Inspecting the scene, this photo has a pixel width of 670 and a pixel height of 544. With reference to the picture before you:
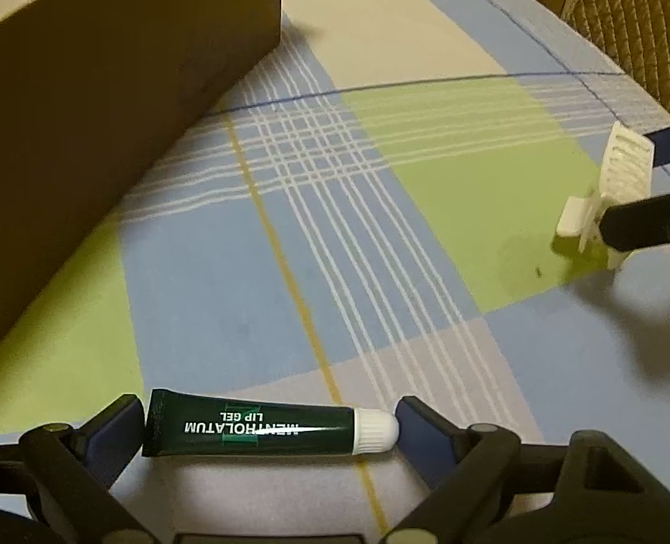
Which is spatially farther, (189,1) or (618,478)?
(189,1)

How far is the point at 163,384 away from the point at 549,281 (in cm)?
18.5

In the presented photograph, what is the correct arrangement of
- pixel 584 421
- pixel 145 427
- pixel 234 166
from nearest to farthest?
pixel 145 427
pixel 584 421
pixel 234 166

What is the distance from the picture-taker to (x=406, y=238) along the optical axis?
0.760 feet

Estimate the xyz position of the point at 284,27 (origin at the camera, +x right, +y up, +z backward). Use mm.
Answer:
(-34, 191, -343)

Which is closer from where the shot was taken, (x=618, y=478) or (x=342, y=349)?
(x=618, y=478)

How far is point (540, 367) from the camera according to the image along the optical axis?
199mm

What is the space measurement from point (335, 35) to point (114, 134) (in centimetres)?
21.1

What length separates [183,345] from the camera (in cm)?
18.6

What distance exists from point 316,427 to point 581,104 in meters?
0.329

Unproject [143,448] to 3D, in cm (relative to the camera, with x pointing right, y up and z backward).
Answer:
(-5.8, -5.5, -13.5)

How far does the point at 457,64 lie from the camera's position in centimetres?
33.6

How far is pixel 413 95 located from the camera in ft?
0.994

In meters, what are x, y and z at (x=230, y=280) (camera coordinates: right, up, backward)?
(-0.045, -0.004, -0.207)

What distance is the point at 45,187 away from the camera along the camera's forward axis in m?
0.169

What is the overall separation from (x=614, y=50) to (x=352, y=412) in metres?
0.943

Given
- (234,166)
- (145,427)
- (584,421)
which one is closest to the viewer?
(145,427)

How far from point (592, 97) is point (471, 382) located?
289 millimetres

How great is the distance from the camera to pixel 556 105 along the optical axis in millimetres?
323

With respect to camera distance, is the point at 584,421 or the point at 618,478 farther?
the point at 584,421

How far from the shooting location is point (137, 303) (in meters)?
0.195

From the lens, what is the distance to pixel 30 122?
14.7 centimetres

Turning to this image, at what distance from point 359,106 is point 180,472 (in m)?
0.230
